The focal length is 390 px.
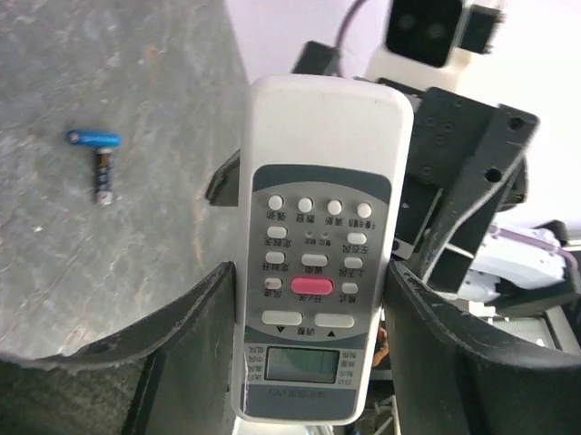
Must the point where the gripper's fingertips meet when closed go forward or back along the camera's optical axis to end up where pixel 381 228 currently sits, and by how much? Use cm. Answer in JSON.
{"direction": "back", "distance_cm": 2.1}

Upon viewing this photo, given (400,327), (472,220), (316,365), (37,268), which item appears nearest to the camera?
(400,327)

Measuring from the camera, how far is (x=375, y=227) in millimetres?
128

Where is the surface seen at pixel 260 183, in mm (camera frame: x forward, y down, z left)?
(125, -11, 9)

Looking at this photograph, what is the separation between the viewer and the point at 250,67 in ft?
2.161

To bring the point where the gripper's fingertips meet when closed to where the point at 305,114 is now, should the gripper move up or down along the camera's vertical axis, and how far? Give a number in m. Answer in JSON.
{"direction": "up", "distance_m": 0.051}

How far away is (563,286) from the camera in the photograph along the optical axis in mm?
425

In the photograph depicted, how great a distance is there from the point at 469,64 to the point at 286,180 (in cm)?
16.1

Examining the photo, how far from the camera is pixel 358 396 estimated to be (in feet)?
0.472

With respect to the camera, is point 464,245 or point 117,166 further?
point 117,166

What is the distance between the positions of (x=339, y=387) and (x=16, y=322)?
0.630 feet

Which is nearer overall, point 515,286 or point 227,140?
point 515,286

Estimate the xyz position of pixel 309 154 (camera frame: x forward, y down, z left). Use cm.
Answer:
(12.3, -2.0, -0.6)

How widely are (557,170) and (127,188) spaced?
29.40 inches

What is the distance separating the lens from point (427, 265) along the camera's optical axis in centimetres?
14.7

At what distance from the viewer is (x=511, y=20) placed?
1.852 feet

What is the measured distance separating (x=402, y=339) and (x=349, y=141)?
61 millimetres

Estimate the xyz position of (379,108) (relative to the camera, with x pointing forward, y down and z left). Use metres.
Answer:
(0.119, -0.034, -0.027)

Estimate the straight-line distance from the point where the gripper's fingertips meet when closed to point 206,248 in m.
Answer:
0.324

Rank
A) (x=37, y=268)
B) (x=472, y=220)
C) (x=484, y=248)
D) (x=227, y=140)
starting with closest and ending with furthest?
1. (x=472, y=220)
2. (x=37, y=268)
3. (x=484, y=248)
4. (x=227, y=140)

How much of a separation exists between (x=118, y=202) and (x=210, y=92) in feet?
0.770

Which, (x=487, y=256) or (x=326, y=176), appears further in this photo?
(x=487, y=256)

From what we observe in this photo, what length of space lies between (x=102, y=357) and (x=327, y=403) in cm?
10.1

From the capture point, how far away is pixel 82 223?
0.280 metres

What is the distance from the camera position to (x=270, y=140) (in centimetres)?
12.2

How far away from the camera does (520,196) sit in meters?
0.271

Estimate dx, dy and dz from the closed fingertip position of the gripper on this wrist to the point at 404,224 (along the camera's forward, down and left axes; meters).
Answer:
(0.071, -0.015, -0.057)
